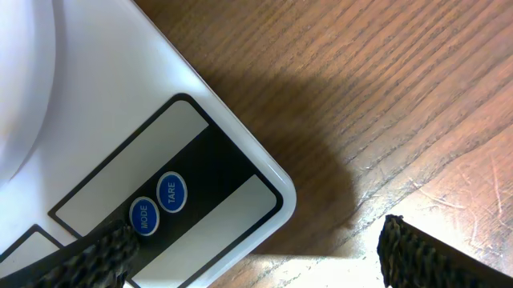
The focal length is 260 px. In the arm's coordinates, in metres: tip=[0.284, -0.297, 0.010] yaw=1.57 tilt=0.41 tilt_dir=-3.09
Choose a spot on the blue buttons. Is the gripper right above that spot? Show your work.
Blue buttons: pixel (171, 192)
Going straight down, the gripper lands at: (256, 234)
Error right in the picture: about -0.029 m
Error up in the picture: about 0.017 m
Picture right, in the arm's axes = (cos(yaw), sin(yaw)) = (cos(1.57), sin(1.57)) = (0.001, 1.000)
Picture up, in the arm's axes = (-sin(yaw), cos(yaw)) = (-1.000, 0.001)
Move = error right * picture right + error up * picture up = -0.029 * (0.001, 1.000) + 0.017 * (-1.000, 0.001) = (-0.017, -0.029) m
Target = tip + move = (0.284, -0.297) + (-0.017, -0.029) = (0.267, -0.326) m
Length of the move = sqrt((-0.017)^2 + (-0.029)^2) = 0.034 m
Lined up (within 0.02 m)? 0.034 >= 0.02, so no
